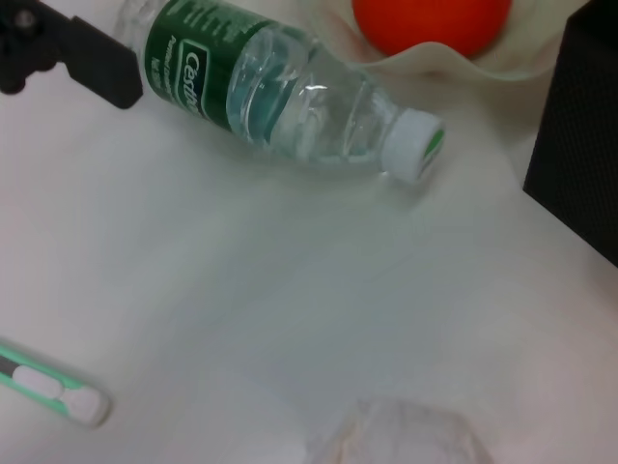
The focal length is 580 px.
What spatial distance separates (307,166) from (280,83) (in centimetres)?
5.5

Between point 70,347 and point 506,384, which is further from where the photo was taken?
point 70,347

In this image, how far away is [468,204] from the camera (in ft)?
0.944

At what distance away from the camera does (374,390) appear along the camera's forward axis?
25.9 centimetres

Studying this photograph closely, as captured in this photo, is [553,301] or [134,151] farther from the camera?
[134,151]

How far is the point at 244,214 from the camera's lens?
30.7cm

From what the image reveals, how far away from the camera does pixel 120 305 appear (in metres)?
0.298

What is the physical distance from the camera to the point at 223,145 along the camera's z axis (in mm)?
329

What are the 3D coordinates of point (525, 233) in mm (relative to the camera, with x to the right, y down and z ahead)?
(99, 0, 277)

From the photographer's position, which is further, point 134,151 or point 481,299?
point 134,151

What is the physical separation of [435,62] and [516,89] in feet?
0.183

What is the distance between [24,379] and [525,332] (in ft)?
0.777

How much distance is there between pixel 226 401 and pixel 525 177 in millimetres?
173

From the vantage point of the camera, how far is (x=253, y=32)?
27.6 centimetres

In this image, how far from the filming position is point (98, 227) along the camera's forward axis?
1.050 feet

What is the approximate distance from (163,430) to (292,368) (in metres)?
0.064

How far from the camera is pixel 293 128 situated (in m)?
0.275

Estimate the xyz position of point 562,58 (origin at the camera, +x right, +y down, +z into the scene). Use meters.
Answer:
(0.084, -0.059, 0.200)

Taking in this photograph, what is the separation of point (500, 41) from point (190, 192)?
0.187 meters

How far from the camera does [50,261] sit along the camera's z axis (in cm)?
31.6

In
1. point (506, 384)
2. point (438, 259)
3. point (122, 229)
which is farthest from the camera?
point (122, 229)

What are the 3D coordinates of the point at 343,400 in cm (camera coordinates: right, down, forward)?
(1.2, 7.4, 25.9)

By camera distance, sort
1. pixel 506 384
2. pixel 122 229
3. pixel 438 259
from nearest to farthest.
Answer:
pixel 506 384 → pixel 438 259 → pixel 122 229
